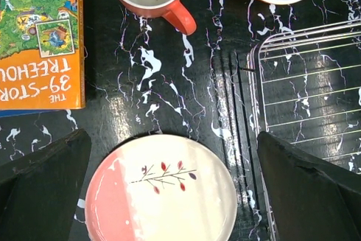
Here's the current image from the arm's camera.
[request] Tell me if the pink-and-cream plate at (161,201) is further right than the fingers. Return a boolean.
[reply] False
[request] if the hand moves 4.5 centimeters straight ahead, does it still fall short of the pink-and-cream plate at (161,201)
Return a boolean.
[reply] True
